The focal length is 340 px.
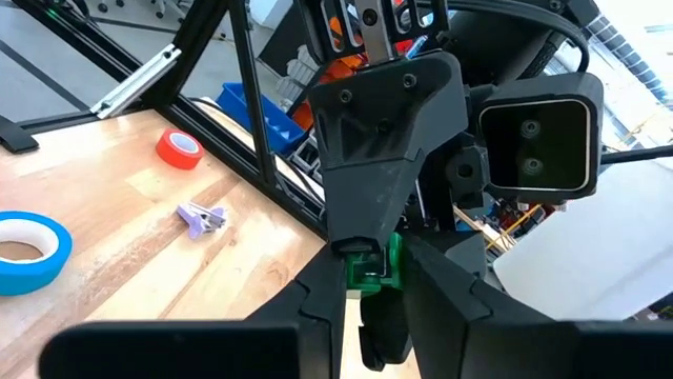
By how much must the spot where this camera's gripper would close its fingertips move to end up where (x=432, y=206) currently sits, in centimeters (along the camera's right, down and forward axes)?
(3.5, -1.2, 5.4)

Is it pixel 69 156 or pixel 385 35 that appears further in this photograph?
pixel 69 156

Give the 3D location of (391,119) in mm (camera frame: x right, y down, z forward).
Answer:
(19, -26, 122)

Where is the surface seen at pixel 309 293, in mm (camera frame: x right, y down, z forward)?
(-6, 20, 68)

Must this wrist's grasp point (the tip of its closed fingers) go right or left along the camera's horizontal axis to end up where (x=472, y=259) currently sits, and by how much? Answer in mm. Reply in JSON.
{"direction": "right", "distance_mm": 50}

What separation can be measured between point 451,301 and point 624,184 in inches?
20.01

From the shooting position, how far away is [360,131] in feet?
0.409

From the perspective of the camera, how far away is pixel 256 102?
550 mm

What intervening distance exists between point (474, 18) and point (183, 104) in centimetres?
54.2

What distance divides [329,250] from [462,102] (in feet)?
0.248

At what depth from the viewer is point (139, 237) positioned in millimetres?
361

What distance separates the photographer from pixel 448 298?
6.6cm

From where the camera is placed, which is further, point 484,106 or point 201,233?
point 201,233

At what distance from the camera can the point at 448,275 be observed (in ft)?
0.250

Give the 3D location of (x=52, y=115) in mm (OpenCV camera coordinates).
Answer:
(-345, -94, 409)

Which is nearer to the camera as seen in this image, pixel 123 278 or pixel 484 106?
pixel 484 106

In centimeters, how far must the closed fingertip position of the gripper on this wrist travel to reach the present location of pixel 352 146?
3.6

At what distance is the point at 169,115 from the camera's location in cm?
57.0

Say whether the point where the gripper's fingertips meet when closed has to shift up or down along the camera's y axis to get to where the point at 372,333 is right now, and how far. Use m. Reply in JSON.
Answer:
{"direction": "down", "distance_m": 0.024}

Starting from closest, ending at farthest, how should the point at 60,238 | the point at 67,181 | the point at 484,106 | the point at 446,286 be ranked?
the point at 446,286
the point at 484,106
the point at 60,238
the point at 67,181

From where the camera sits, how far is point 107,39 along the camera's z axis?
0.590 meters

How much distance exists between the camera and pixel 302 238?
572 millimetres

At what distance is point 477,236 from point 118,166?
42.7cm

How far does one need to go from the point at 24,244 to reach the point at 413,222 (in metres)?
0.313

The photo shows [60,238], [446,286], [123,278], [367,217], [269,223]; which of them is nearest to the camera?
[446,286]

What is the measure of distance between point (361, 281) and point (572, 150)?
110mm

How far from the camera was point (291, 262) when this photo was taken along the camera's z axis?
504 millimetres
